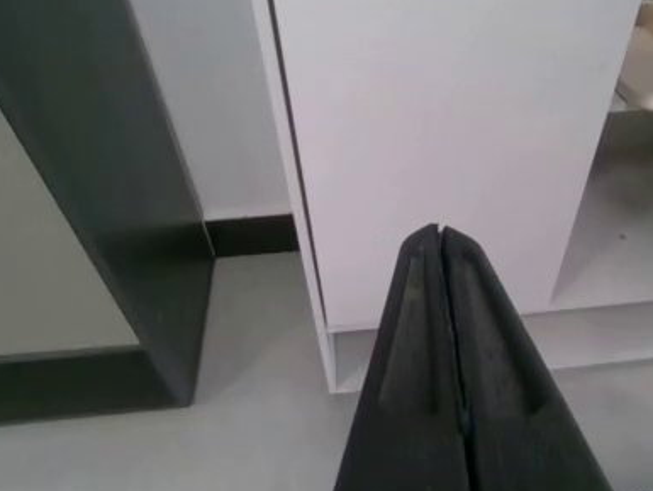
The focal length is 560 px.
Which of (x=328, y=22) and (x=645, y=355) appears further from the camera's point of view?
(x=645, y=355)

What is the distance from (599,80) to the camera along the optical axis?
39.9cm

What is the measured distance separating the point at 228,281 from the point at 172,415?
211 mm

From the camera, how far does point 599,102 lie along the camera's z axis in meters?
0.413

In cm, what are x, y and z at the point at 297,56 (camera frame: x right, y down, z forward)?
(-1.8, -12.7, 38.4)

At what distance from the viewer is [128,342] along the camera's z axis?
1.926 ft

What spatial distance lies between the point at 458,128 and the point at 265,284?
453 mm

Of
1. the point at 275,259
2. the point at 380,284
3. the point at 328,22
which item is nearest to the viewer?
the point at 328,22

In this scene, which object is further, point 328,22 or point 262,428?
point 262,428

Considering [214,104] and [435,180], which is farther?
[214,104]

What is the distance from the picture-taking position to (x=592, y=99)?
0.411 m

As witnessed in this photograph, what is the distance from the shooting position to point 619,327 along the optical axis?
671 mm

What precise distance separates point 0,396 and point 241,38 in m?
0.494

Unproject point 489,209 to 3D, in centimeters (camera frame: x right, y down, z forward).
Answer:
(14.7, -3.2, 48.6)

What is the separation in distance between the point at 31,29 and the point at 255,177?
1.222ft

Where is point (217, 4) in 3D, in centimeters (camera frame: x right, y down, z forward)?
(-11.4, -25.8, 62.3)

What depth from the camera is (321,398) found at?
0.677 m

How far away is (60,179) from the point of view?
17.77 inches

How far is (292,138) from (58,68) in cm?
19.4

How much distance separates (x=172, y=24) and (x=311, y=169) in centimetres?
30.1

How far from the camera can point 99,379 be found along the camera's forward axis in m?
0.660

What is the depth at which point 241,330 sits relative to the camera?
0.752 m

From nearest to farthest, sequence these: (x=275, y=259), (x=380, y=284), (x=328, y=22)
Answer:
(x=328, y=22) → (x=380, y=284) → (x=275, y=259)
